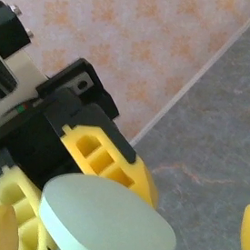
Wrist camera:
Say which is more distant from the camera: the point at x=242, y=157 or the point at x=9, y=159.
The point at x=242, y=157
Compute the depth of the case at x=107, y=232 in camera coordinates.
Around 5.0 inches
What's the camera's distance to the point at x=185, y=119?
Around 26.9 inches
camera to the point at x=190, y=29 distance pls
Around 30.5 inches
Give the depth of the point at x=161, y=49 relative to the camera.
Around 30.4 inches
